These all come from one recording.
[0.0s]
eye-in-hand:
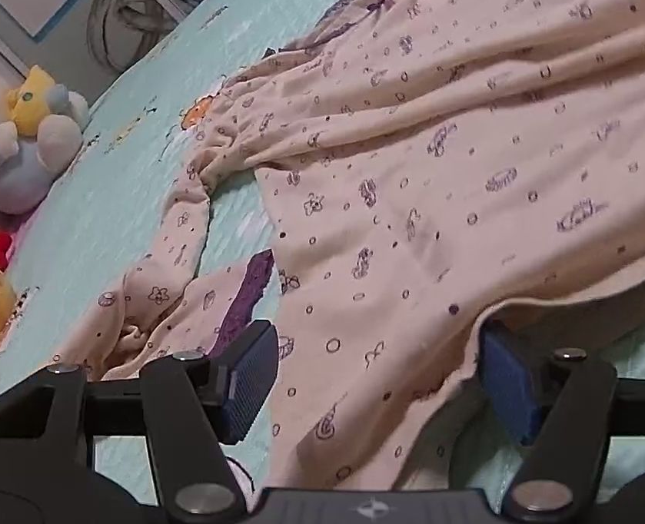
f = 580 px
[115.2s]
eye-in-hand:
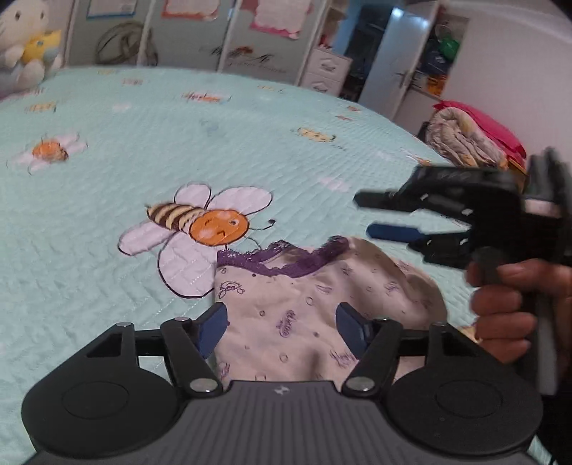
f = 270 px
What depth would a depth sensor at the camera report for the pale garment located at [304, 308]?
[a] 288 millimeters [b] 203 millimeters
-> b
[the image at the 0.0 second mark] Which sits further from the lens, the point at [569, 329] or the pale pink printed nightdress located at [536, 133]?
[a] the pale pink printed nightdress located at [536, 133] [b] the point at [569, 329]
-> a
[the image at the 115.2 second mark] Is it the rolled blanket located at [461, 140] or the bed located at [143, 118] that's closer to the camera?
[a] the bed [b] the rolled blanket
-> a
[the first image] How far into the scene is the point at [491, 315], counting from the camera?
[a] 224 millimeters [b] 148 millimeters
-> b
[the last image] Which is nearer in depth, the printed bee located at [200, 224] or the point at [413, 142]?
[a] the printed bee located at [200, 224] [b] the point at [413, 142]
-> a
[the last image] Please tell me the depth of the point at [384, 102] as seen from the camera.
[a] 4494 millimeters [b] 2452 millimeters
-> b
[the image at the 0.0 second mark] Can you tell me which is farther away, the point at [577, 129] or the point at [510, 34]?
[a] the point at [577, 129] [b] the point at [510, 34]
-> b
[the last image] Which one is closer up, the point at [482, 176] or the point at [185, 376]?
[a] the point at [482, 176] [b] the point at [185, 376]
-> b
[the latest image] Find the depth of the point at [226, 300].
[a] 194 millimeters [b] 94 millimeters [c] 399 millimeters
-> a
